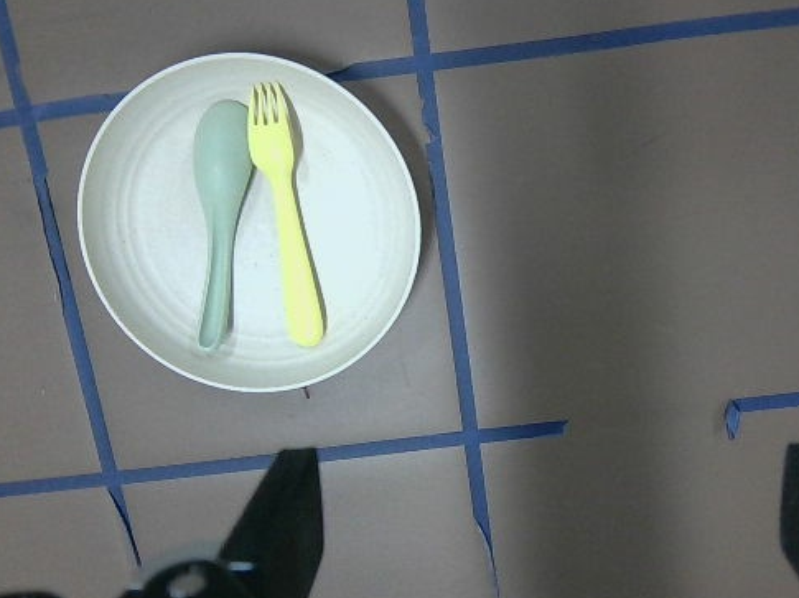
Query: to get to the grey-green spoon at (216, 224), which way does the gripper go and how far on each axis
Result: Go 186 mm to the left, 7 mm up and 309 mm forward.
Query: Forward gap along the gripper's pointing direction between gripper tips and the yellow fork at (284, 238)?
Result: The yellow fork at (284, 238): 309 mm.
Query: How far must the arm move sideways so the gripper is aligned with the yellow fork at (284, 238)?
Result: 146 mm to the left, more or less.
